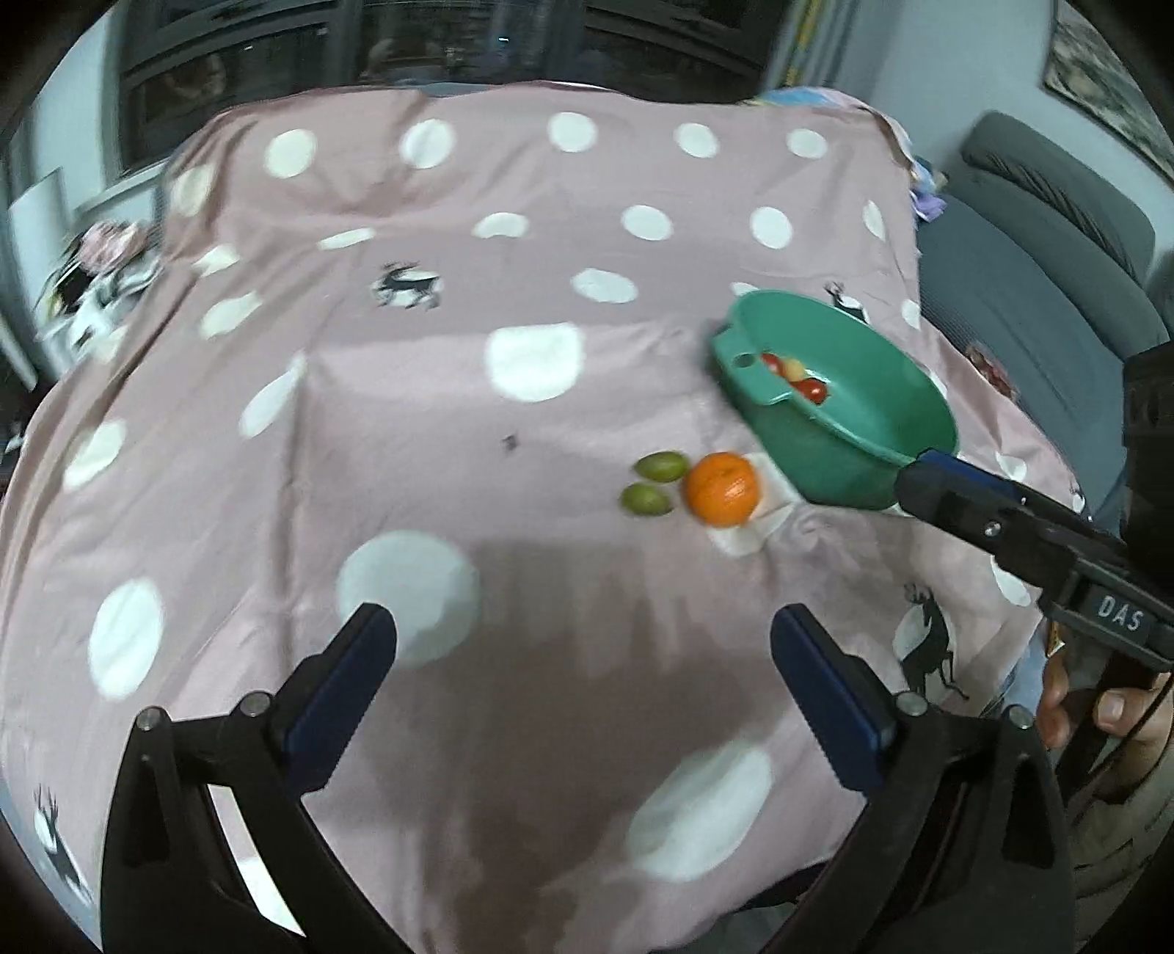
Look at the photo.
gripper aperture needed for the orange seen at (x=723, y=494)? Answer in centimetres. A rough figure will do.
4 cm
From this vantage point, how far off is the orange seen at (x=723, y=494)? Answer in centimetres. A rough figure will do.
24 cm
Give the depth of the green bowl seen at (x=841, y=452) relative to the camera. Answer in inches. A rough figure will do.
9 in
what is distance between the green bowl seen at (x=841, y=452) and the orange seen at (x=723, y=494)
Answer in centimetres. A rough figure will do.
8 cm
